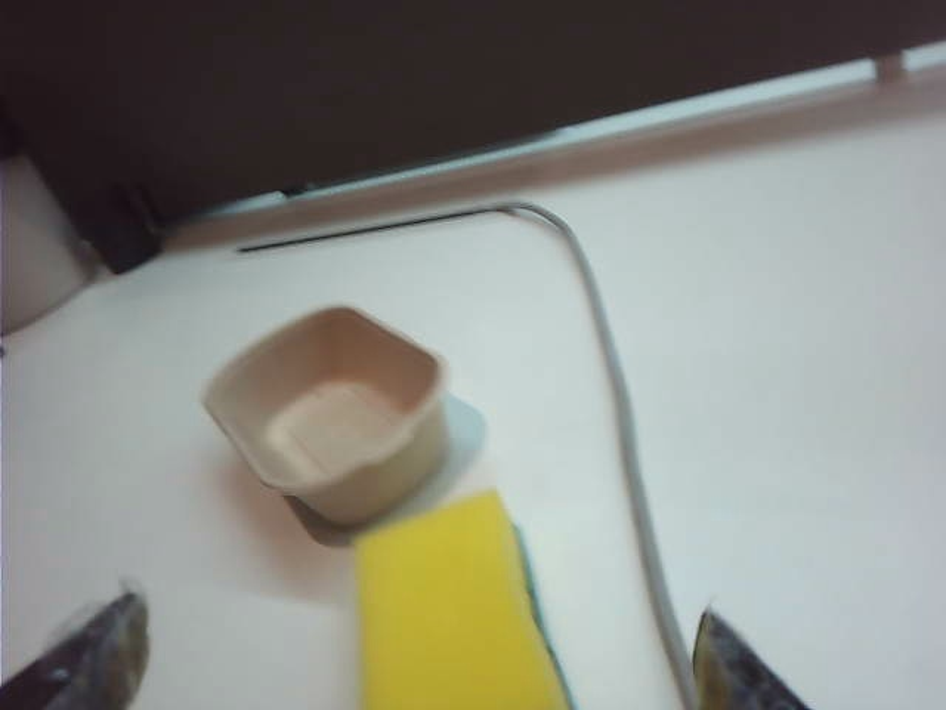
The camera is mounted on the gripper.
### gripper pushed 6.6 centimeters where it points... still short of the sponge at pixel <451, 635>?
Yes

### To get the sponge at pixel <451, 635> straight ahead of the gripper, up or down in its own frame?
Down

